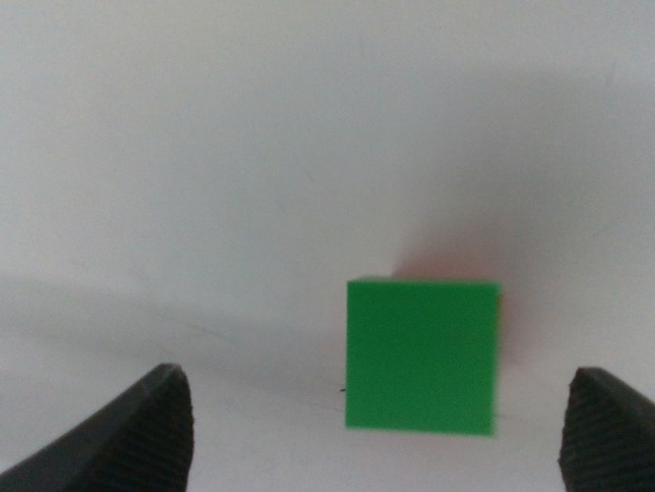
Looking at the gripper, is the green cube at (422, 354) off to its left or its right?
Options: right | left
right
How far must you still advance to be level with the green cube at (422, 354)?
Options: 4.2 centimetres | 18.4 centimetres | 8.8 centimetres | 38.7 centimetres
8.8 centimetres
